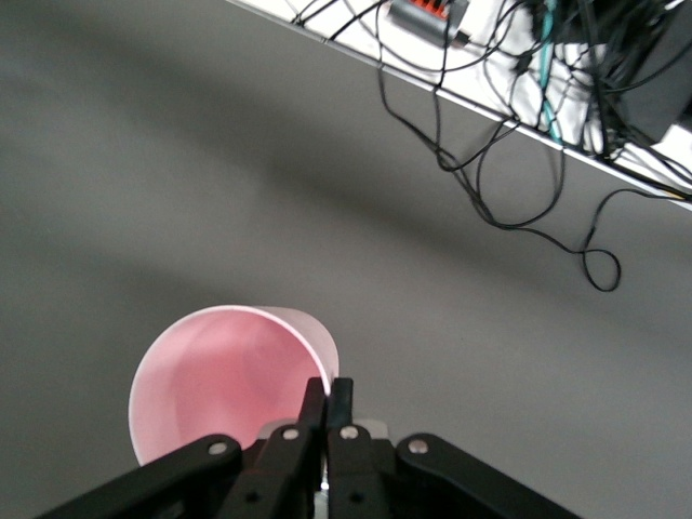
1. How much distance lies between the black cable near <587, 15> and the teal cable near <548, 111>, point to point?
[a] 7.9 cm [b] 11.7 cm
b
